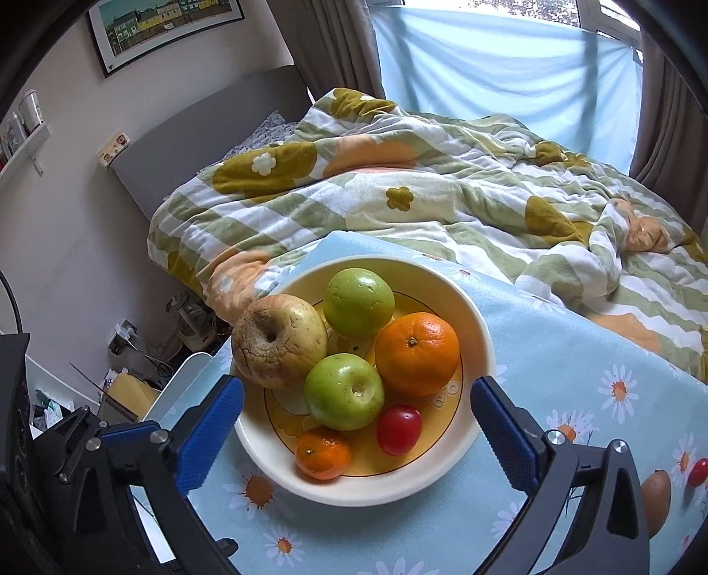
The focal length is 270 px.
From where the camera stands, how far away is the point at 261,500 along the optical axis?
0.539ft

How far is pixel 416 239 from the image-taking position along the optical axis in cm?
53.0

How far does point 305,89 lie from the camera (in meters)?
1.158

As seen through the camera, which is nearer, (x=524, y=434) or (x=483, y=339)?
(x=524, y=434)

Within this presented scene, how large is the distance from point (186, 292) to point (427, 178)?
1.074 meters

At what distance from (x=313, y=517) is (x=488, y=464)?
133 mm

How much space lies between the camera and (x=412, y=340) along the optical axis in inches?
6.54

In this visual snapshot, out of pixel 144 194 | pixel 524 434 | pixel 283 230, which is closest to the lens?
pixel 524 434

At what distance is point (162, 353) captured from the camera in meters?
1.124

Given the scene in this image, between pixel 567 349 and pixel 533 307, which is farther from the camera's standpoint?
pixel 533 307

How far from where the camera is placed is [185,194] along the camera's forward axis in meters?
0.709

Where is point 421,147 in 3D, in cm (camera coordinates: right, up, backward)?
(18.9, 44.1, -66.8)

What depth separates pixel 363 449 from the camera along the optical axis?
17.2 centimetres

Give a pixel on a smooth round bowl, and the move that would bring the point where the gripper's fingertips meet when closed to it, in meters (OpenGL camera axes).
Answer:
(480,354), offset (0.086, 0.000, -0.043)

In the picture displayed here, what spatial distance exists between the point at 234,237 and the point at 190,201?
0.798 feet

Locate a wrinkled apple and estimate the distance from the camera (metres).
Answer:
(278, 339), 0.176 metres

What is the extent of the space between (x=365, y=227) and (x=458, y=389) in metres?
0.496

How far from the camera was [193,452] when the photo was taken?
0.065 meters

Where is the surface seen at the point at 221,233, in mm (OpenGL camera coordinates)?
(-372, 192, -680)
